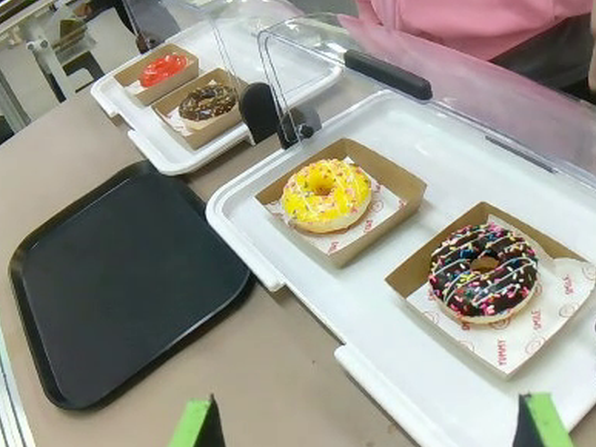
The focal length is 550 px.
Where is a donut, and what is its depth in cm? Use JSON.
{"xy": [485, 267], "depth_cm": 44.7}
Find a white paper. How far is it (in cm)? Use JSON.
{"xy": [508, 341], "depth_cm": 43.3}
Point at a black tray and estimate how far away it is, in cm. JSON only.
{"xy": [128, 270], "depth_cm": 61.1}
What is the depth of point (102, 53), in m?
2.880
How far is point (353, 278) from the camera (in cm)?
51.8
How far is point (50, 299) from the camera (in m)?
0.610
